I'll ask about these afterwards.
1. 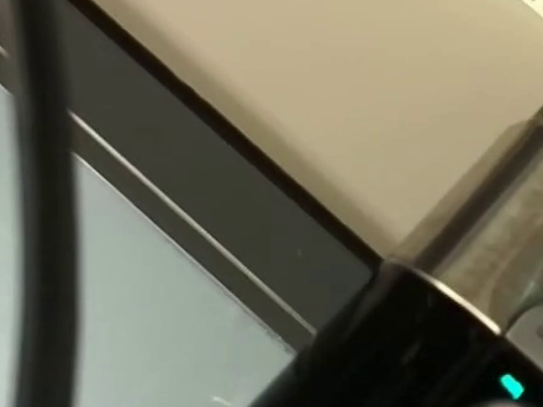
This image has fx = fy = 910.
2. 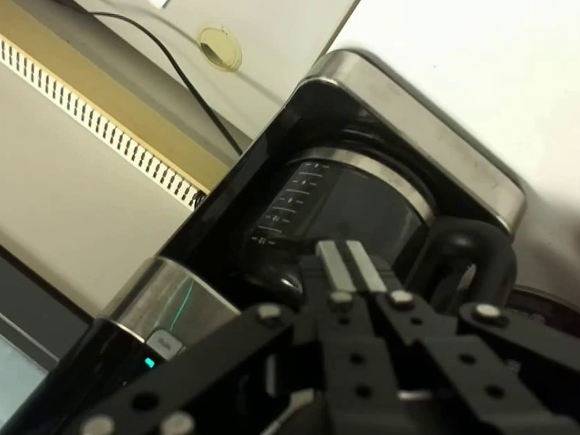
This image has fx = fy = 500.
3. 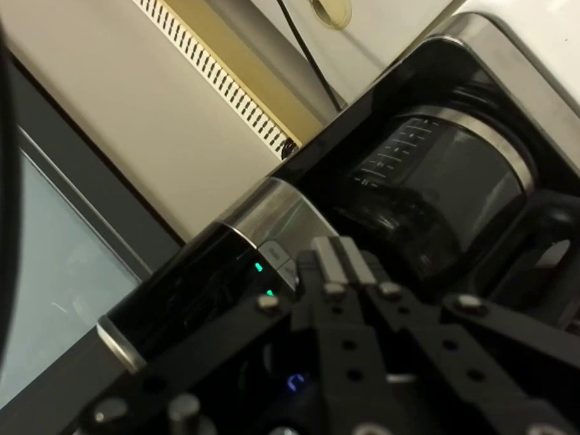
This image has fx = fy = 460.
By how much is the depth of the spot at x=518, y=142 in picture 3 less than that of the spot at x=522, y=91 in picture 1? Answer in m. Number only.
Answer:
0.246
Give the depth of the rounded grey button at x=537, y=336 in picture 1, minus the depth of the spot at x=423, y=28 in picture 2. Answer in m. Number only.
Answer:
-0.187
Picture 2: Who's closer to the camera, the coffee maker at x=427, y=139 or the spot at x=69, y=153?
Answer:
coffee maker at x=427, y=139
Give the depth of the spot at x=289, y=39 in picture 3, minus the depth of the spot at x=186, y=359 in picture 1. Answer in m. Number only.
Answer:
0.122
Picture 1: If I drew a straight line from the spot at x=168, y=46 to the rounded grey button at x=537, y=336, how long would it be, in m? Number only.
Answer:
0.498
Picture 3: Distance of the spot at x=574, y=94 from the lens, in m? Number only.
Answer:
0.362
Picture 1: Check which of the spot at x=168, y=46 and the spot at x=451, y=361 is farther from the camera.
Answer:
spot at x=168, y=46
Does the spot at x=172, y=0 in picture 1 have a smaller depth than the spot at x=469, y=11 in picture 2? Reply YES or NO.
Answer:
NO
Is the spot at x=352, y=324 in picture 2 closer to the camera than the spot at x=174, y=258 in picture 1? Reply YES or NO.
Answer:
YES
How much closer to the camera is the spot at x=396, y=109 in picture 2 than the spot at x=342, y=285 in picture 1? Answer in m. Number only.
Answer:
0.200
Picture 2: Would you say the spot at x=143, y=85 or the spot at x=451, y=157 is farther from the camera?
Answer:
spot at x=143, y=85
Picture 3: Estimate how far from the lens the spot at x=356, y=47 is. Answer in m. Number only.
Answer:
0.690
